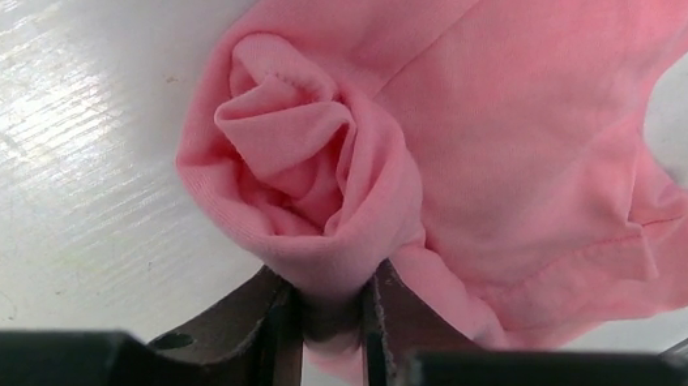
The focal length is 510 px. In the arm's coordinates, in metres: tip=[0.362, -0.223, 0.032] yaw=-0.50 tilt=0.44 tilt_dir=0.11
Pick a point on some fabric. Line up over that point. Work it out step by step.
Fabric: at (428, 103)
Spot straight below the gripper: (317, 206)
Gap right in the image ≈ 0.031 m
Gap up in the image ≈ 0.036 m
Image right, in the arm's axes = (cos(yaw), sin(yaw)) = (cos(-0.50), sin(-0.50)) = (0.878, -0.479)
Image up, in the arm's axes = (-sin(yaw), cos(yaw)) = (0.479, 0.878)
Move = gap right × image right + gap up × image up = 0.031 × (0.878, -0.479) + 0.036 × (0.479, 0.878) = (0.044, 0.017) m
Target = tip + move = (0.362, -0.223) + (0.044, 0.017) = (0.406, -0.206) m
Distance to move = √(0.044² + 0.017²) = 0.047 m
Already lined up (within 0.02 m)? 0.047 ≥ 0.02, so no
